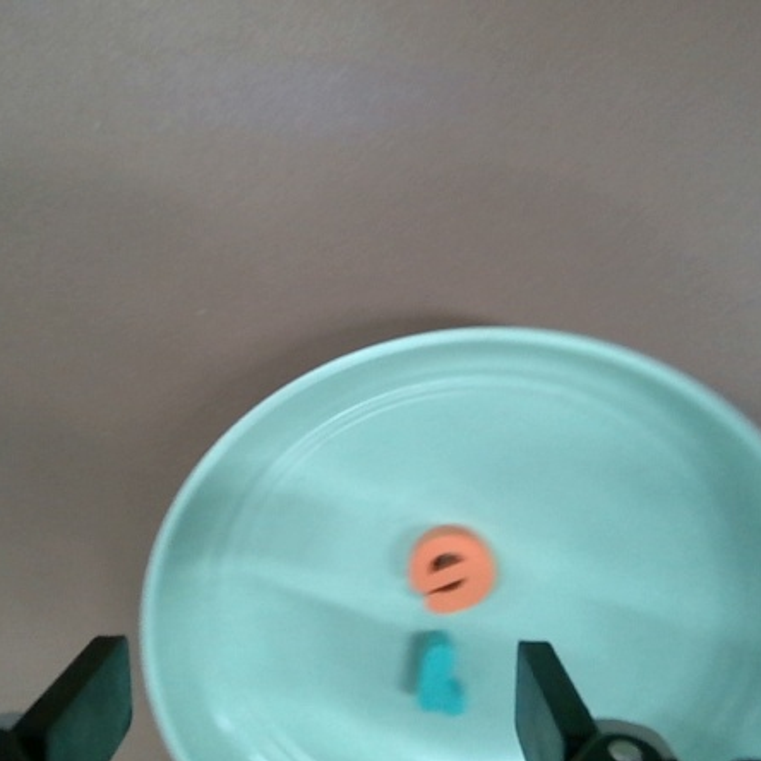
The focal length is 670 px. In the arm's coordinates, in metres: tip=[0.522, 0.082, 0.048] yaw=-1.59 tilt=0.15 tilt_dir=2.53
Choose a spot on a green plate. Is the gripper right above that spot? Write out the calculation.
Green plate: pixel (643, 496)
Going straight down, the gripper lands at: (348, 573)
Error right in the picture ≈ 0.086 m
Error up in the picture ≈ 0.028 m
Picture right, in the arm's axes = (cos(yaw), sin(yaw)) = (cos(-1.59), sin(-1.59)) = (-0.019, -1.000)
Picture up, in the arm's axes = (-sin(yaw), cos(yaw)) = (1.000, -0.019)
Move = error right × picture right + error up × picture up = 0.086 × (-0.019, -1.000) + 0.028 × (1.000, -0.019) = (0.026, -0.087) m
New position = tip + move = (0.522, 0.082) + (0.026, -0.087) = (0.548, -0.005) m
Distance to move = √(0.026² + (-0.087)²) = 0.091 m
Lined up (within 0.02 m)? 0.091 ≥ 0.02, so no
